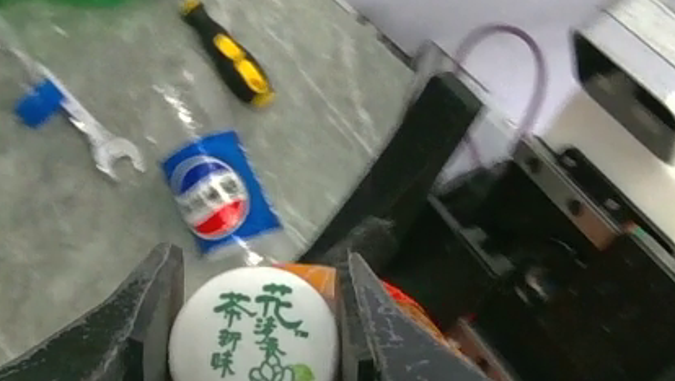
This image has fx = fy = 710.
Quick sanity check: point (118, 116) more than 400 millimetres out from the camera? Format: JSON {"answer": true}
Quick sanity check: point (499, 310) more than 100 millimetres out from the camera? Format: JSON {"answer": true}
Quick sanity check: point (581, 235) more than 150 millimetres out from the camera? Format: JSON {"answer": true}
